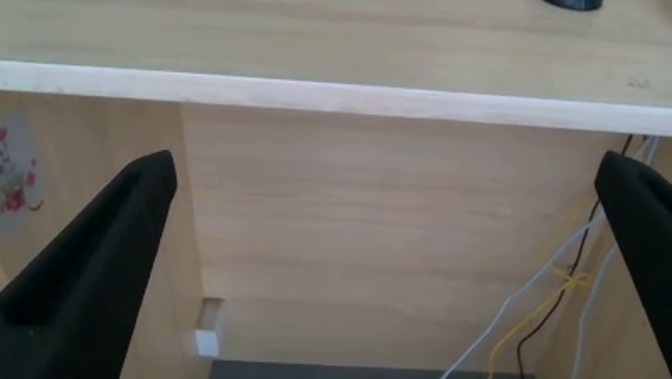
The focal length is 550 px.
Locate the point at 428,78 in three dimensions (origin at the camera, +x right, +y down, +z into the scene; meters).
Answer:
(0.055, -0.066, 0.332)

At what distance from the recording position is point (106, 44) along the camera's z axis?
13.57 inches

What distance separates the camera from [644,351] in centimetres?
84.8

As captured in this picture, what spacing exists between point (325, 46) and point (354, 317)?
84.3 centimetres

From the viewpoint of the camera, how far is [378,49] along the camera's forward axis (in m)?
0.364

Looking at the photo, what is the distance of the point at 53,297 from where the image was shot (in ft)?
0.295

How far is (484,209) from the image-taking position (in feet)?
3.090

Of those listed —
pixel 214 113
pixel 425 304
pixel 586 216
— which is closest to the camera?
pixel 214 113

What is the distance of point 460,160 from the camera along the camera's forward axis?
2.882 feet

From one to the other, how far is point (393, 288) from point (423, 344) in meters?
0.186

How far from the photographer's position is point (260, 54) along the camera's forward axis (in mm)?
345

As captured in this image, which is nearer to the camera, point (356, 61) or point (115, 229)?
point (115, 229)

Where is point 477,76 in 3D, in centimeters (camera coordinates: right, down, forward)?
(8.7, -6.9, 34.0)

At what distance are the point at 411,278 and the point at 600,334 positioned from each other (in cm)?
34.7

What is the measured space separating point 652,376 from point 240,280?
716 millimetres

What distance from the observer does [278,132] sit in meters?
0.847

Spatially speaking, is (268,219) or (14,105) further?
(268,219)

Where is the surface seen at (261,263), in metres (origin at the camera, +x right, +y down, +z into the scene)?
(-0.139, 0.141, 1.029)

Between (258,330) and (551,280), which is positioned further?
(258,330)

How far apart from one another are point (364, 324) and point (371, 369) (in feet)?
0.434

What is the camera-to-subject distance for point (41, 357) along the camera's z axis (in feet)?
0.245

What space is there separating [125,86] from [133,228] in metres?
0.242

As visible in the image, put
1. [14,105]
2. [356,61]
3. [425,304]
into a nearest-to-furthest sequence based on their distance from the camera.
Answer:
[356,61]
[14,105]
[425,304]
